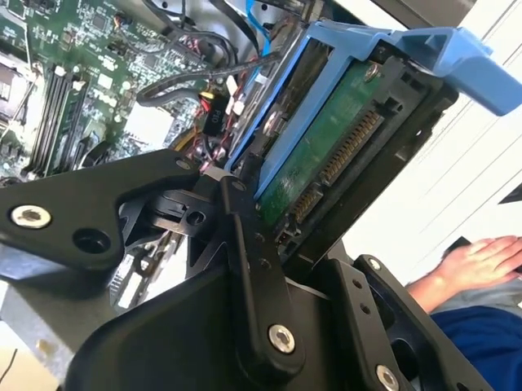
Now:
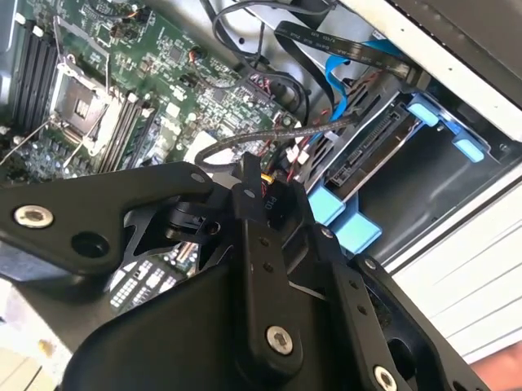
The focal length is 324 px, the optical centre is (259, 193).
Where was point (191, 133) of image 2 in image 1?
[127, 104]
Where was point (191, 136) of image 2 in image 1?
[128, 106]
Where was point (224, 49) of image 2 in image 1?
[149, 13]
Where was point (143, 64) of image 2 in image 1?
[65, 36]
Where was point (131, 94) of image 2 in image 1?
[58, 68]
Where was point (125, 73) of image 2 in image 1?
[46, 47]
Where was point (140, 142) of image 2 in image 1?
[75, 119]
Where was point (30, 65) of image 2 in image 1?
out of view
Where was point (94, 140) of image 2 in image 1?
[22, 123]
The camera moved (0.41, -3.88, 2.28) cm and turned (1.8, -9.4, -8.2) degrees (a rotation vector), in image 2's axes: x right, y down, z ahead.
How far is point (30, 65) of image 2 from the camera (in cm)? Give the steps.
Match in image 1: out of view, so can't triangulate
Depth by eye ≈ 37.1 cm
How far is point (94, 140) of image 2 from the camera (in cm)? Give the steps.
Match in image 1: (22, 123)
Lens distortion: small
With the camera's turn undone = (22, 123) rotated by (-1.8, 9.4, 8.2) degrees = (107, 113)
Parallax in y = 113 - 140 = -27 px
Pixels from centre = 113 - 193 = -80 px
Depth = (focal length · move down - pixels from centre · move ahead) / parallax = (324 · (-3.88) - (-80) · 2.28) / (-27) = (-1257.12 - (-182.4)) / (-27) = -1074.72 / (-27) = 39.8 cm
